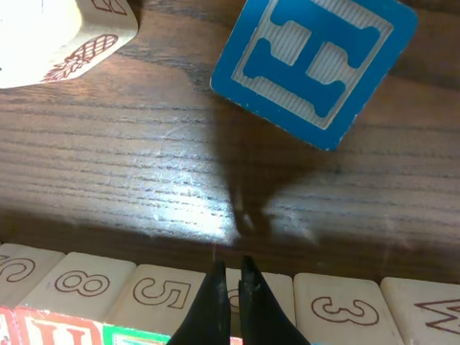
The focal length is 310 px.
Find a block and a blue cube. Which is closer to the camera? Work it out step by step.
Block: at (343, 314), depth ≈ 9.5 cm
Blue cube: at (313, 49), depth ≈ 5.9 cm
Compare the depths: 5.9 < 9.5
Closer: blue cube
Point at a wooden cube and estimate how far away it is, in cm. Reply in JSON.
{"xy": [36, 41], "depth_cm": 6.7}
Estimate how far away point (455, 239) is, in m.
0.100
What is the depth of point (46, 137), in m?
0.110
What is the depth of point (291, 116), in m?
0.065
